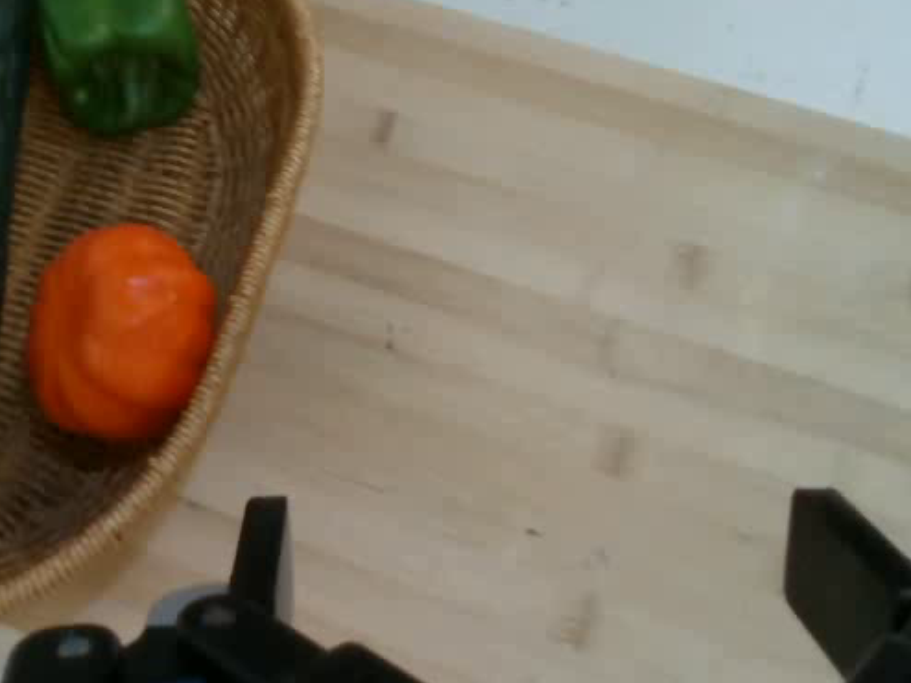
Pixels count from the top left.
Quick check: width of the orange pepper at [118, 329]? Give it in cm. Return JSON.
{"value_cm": 7.3}
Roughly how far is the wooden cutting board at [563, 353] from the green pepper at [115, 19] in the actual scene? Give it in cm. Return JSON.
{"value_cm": 23.8}
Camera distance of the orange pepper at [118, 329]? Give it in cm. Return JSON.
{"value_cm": 40.3}
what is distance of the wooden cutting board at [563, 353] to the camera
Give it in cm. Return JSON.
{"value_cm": 48.7}
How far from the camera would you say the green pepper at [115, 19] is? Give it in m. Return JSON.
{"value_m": 0.466}
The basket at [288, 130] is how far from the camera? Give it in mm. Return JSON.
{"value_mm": 460}
